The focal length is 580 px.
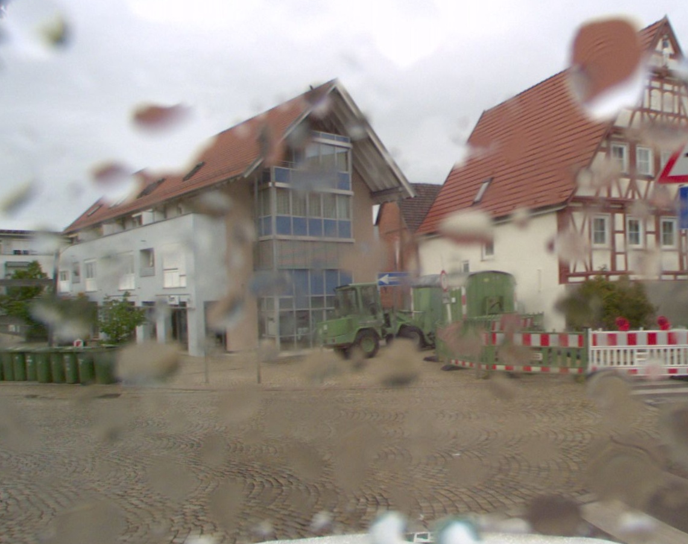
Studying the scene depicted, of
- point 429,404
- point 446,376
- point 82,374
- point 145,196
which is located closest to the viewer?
point 429,404

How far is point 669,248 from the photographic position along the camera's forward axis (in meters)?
21.6

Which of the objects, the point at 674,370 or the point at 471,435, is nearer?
the point at 471,435

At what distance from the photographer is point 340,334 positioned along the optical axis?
19.7 meters

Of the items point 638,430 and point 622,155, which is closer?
point 622,155

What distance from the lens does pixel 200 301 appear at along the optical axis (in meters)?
31.5

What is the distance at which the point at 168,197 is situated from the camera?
3729 cm

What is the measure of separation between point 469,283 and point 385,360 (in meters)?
4.37

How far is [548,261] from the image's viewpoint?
20.8 metres

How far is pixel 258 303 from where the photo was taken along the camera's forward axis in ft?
109

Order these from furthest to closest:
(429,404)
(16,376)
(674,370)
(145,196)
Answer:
(145,196), (16,376), (674,370), (429,404)

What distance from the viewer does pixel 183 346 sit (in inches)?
1508

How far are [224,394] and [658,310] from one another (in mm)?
16709

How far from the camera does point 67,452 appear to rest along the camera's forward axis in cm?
811

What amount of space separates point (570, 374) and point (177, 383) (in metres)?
10.2

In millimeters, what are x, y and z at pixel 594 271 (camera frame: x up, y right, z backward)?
(37, 9211, -20386)

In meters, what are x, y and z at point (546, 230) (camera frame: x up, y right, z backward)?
(1.53, 7.53, -20.88)

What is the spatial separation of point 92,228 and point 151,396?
40368mm

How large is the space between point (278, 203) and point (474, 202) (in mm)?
10774

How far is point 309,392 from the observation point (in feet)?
41.1

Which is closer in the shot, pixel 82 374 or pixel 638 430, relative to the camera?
pixel 638 430

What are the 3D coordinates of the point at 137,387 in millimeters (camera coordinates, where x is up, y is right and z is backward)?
(-3073, -5373, -16347)

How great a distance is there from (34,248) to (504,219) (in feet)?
258
